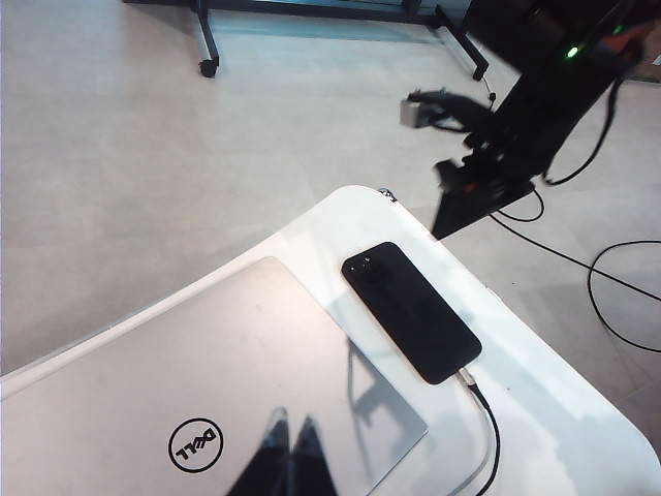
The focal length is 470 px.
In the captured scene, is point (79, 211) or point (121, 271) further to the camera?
point (79, 211)

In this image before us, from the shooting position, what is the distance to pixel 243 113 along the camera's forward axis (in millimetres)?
1708

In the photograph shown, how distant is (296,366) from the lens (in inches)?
16.47

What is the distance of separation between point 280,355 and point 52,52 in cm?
176.5

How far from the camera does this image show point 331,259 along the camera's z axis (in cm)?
52.7

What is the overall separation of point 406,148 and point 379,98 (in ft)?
1.014

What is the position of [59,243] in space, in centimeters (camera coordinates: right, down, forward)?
(-72.0, -1.5, 121.3)

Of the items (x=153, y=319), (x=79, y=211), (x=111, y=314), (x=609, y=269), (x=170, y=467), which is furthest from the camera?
(x=609, y=269)

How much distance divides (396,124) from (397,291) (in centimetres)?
150.1

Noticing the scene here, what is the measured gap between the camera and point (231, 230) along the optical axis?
1.369 metres

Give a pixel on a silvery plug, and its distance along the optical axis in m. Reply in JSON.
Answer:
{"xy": [471, 376], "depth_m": 0.472}

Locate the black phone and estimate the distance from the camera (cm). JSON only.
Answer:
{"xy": [413, 310], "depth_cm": 49.6}

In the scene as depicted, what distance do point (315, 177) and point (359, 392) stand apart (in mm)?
1235

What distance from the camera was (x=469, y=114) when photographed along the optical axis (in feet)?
1.334

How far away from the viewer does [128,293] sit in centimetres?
117.5

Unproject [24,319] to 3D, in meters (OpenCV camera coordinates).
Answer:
(-0.719, 0.161, 1.074)

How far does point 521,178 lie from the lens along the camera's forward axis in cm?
38.7

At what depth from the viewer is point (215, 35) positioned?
197.6 centimetres

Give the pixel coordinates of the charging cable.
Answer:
(498, 445)

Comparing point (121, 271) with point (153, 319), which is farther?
point (121, 271)

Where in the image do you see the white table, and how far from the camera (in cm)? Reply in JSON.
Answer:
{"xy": [578, 412], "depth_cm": 48.1}
